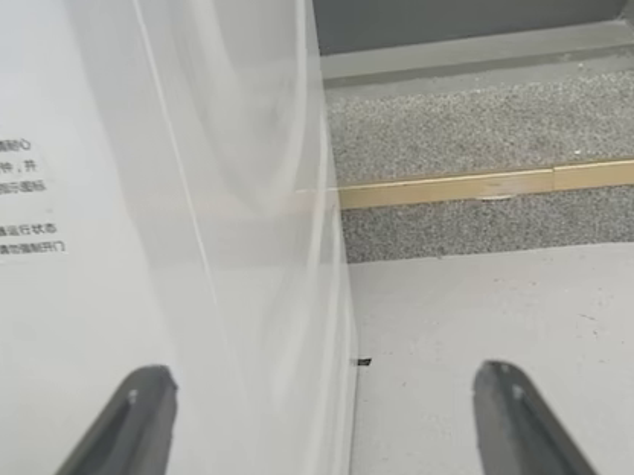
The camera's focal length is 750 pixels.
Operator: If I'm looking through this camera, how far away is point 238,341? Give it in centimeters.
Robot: 32.8 cm
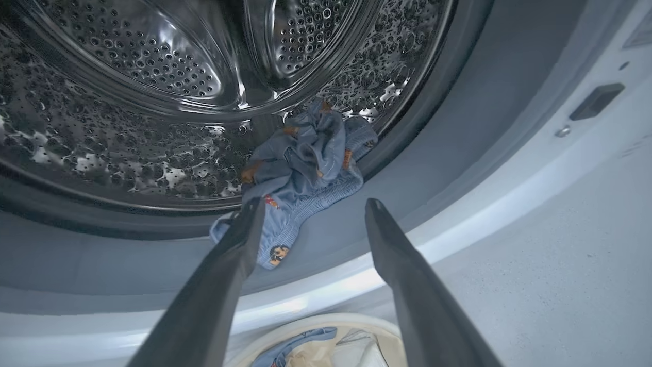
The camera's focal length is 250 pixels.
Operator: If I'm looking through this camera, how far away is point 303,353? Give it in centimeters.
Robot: 35.3 cm
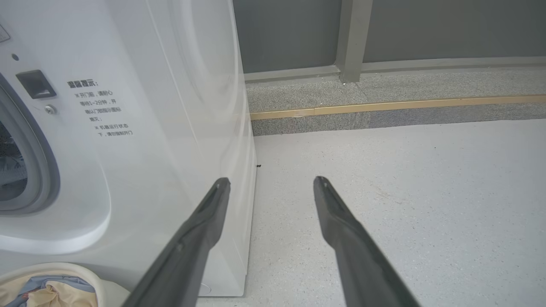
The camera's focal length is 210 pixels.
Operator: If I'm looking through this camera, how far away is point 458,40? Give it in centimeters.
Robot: 99.6 cm
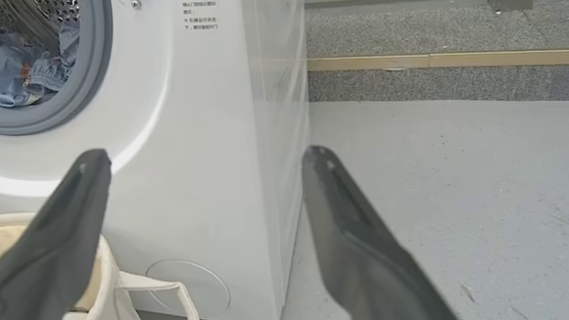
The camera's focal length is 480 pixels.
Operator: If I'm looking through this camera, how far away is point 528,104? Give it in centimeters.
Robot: 110.1 cm
